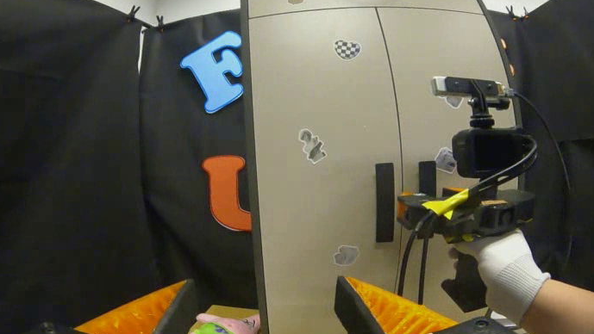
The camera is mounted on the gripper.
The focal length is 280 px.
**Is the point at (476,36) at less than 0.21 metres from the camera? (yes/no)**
No.

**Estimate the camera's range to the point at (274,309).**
Approx. 0.513 metres.

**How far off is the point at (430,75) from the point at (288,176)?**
Approx. 0.348 metres.

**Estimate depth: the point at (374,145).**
Approx. 0.471 metres.

